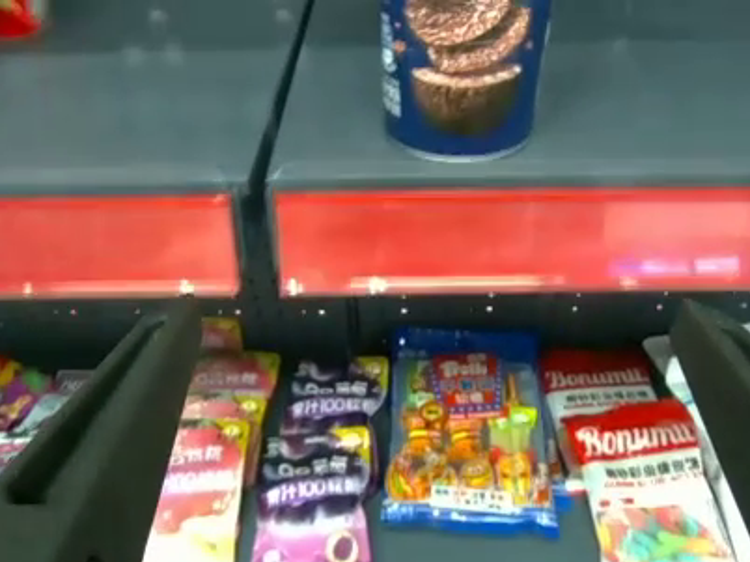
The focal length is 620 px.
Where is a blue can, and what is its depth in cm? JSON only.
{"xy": [463, 45], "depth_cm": 21.6}
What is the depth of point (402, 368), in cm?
64.4
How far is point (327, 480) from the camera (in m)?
0.58
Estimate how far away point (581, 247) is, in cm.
24.0
